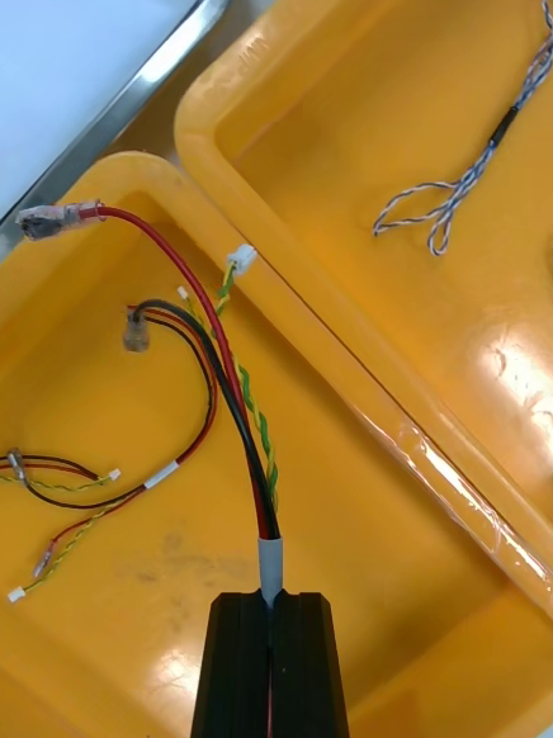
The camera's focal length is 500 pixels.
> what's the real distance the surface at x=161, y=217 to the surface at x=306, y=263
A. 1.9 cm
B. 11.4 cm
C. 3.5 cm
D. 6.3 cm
D
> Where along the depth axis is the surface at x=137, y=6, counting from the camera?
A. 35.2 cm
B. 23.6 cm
B
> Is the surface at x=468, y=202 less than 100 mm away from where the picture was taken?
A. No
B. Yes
A
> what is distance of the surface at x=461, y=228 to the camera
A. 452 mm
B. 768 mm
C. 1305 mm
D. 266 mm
D
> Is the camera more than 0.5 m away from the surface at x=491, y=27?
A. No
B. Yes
A
